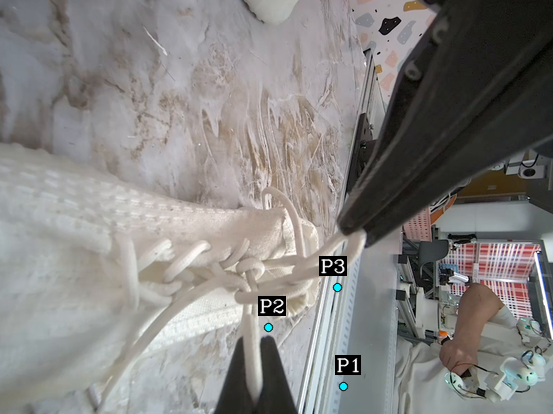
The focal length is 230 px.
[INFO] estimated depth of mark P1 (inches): 15
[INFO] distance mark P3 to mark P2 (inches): 7
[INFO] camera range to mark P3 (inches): 15
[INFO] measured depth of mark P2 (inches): 9
